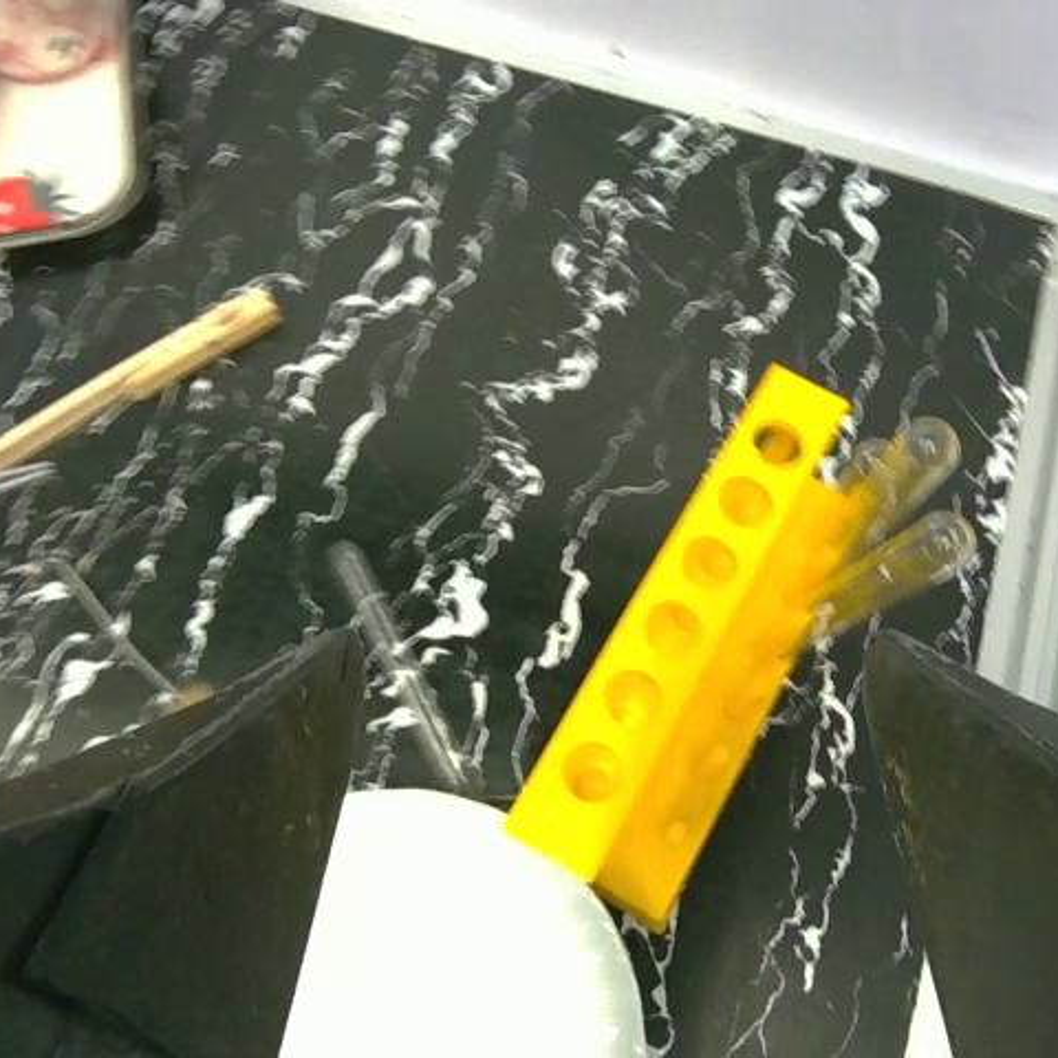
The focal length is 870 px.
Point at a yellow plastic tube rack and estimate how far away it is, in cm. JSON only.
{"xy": [620, 803], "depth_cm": 31.7}
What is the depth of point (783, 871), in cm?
39.9
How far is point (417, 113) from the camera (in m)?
0.548
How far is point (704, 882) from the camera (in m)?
0.396
